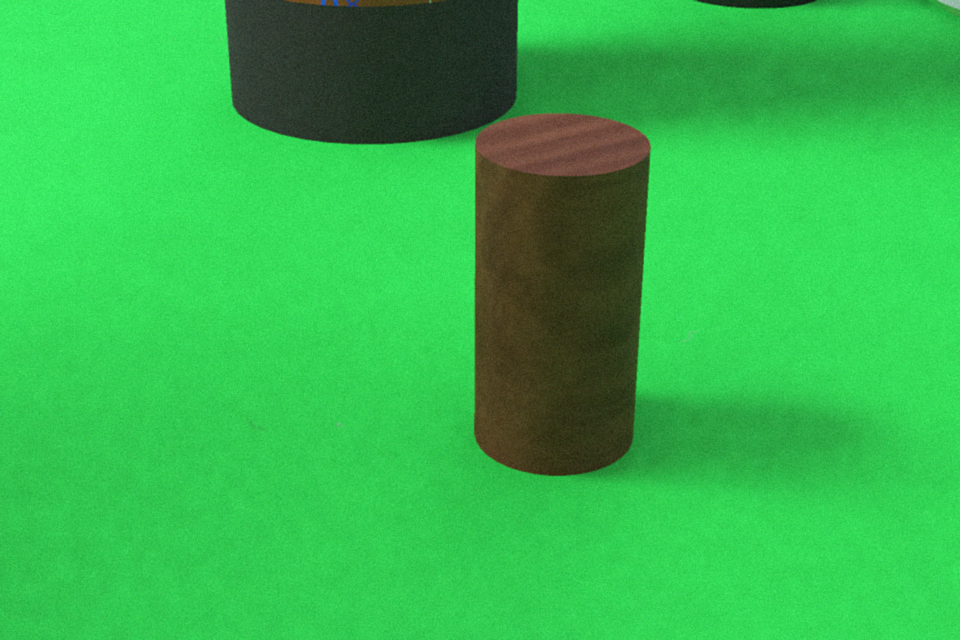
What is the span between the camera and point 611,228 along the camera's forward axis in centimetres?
25.9

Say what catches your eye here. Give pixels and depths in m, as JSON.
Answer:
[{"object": "cylinder", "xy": [558, 290], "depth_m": 0.262}]

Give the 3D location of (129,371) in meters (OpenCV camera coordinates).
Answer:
(-0.073, 0.011, 0.313)

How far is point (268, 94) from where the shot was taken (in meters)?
0.43

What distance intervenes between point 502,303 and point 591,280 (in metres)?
0.02

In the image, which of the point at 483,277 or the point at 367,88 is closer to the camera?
the point at 483,277

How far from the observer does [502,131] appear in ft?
0.89

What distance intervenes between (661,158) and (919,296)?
0.10 metres

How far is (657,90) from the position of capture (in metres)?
0.47

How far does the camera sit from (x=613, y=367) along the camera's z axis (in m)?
0.27

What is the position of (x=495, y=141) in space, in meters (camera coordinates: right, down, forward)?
(0.003, -0.031, 0.266)

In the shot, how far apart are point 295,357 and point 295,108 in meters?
0.13

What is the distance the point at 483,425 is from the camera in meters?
0.28

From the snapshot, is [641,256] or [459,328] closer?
[641,256]

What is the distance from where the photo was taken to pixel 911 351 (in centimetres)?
32.3

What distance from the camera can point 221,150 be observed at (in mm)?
425

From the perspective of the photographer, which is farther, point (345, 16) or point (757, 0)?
point (757, 0)

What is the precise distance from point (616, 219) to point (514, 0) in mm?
201
